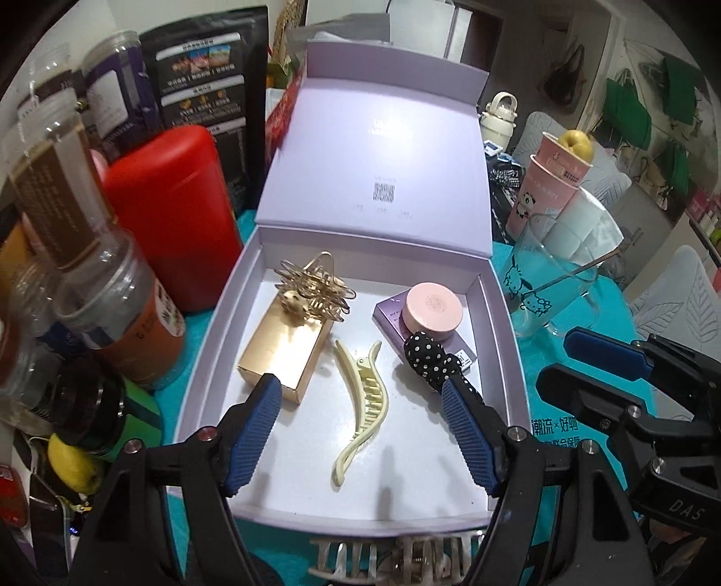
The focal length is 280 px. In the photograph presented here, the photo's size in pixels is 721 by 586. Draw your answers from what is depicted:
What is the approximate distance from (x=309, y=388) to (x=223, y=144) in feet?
0.833

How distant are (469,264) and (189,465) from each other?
0.259 metres

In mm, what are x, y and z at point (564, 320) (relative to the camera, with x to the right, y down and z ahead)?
(262, 20, 281)

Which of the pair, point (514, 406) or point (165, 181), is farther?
point (514, 406)

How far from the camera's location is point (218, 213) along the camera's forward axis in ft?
0.633

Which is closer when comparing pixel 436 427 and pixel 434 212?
pixel 436 427

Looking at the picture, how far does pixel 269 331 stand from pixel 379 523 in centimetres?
15.3

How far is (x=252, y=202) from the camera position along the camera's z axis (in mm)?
312

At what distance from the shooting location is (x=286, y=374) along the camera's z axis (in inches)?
6.72

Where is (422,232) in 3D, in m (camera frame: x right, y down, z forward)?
(0.057, -0.065, 0.236)

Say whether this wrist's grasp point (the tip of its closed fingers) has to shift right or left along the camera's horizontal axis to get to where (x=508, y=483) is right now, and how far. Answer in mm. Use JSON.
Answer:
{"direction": "right", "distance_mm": 39}

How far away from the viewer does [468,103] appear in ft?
0.882

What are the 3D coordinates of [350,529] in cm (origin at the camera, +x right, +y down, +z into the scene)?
(-0.4, 11.8, 11.0)

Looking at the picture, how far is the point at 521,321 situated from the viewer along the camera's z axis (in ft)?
0.784

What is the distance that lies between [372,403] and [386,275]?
12.8 cm

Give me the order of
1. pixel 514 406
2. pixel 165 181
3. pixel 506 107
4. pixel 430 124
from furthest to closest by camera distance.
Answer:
pixel 506 107, pixel 430 124, pixel 514 406, pixel 165 181

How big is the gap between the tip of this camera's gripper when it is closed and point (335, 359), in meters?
0.094

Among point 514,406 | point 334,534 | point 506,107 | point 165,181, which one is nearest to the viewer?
point 334,534

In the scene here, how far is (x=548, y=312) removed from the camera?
214 mm

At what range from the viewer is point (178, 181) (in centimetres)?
14.4

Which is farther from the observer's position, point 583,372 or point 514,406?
point 583,372

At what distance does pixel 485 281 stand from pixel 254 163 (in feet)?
0.913

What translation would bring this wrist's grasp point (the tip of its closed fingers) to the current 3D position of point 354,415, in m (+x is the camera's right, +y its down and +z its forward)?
(-0.003, 0.048, 0.066)

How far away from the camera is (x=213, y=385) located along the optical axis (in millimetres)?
169

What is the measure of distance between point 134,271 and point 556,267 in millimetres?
304

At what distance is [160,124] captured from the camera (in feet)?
0.494

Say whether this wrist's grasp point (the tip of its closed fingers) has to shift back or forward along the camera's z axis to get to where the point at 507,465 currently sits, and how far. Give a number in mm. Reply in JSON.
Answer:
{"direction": "back", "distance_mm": 68}
